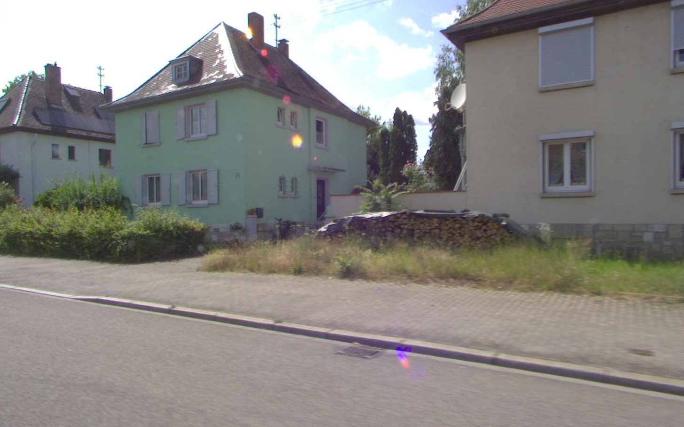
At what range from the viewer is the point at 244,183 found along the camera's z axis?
65.4ft

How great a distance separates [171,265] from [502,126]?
428 inches

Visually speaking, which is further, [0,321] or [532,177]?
[532,177]

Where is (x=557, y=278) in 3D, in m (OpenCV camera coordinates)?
(4.00, 1.17, 8.55)

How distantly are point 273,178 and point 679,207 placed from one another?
1531cm

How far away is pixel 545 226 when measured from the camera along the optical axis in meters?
13.3

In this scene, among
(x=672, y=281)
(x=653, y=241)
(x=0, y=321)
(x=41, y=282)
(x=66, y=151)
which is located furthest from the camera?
(x=66, y=151)

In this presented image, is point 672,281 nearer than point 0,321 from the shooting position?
No

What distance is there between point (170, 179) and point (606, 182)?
18336mm

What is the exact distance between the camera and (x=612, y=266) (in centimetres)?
1035

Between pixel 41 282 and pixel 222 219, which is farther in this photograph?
pixel 222 219

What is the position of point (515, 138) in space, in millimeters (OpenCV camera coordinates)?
(5311, -2220, 14147)

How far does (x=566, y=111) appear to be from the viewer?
13.4 metres

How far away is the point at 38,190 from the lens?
3019cm

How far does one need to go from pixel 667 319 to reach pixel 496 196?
27.0 ft

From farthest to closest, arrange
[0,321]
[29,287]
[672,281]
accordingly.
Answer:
1. [29,287]
2. [672,281]
3. [0,321]

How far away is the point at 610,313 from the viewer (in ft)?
22.4

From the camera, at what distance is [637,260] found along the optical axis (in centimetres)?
1190

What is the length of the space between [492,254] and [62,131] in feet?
100

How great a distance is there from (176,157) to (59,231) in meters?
6.63

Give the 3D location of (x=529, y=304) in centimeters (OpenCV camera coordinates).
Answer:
(307, 144, 754)

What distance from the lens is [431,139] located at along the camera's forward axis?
29.5 m

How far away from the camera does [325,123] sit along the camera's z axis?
83.1ft
